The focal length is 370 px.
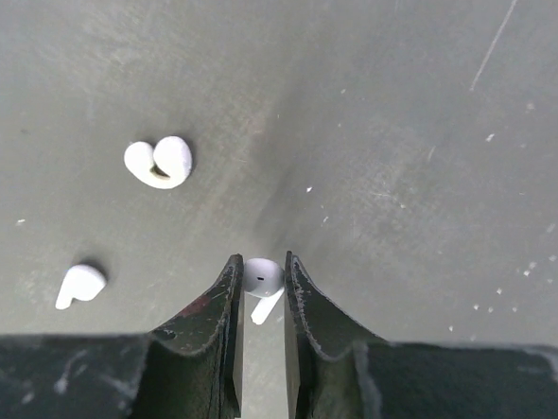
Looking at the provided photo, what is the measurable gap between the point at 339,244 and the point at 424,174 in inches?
1.91

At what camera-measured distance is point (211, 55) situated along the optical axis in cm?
15.3

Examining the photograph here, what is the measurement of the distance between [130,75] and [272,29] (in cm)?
6.3

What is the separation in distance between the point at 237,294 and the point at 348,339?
0.042m

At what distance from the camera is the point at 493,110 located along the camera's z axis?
151 mm

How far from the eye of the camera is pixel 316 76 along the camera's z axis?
152 millimetres

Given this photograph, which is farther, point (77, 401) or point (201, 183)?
point (201, 183)

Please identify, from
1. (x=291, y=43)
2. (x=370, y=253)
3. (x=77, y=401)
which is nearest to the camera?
(x=77, y=401)

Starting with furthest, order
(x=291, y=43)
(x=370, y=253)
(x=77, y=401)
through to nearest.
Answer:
(x=370, y=253)
(x=291, y=43)
(x=77, y=401)

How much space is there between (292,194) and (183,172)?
4.8 centimetres

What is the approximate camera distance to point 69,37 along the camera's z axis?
15.4 centimetres

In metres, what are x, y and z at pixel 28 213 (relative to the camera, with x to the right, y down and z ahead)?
(-0.122, 0.002, 0.178)

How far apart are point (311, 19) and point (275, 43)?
0.017m

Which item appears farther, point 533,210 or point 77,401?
point 533,210

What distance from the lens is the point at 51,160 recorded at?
17.0 cm

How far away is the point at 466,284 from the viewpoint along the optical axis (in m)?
0.173

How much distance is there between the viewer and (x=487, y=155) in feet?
0.513

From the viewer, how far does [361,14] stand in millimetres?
145

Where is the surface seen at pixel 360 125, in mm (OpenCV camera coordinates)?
(34, -35, 156)

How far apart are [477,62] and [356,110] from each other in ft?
0.165

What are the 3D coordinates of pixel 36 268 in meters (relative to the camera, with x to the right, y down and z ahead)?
(-0.124, 0.030, 0.186)

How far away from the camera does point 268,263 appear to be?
14.7 cm
